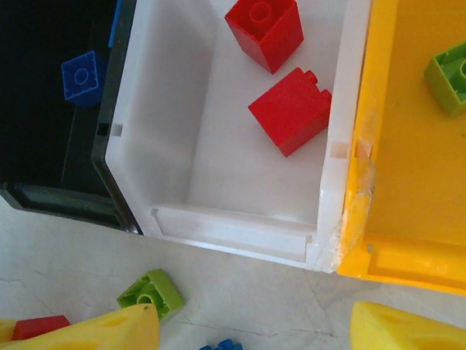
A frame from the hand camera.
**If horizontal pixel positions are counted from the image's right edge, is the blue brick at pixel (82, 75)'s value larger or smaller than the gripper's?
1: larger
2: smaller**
1

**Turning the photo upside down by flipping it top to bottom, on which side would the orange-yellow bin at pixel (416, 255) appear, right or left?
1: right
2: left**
1

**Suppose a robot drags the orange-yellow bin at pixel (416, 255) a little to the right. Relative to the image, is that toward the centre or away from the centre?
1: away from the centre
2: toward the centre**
1

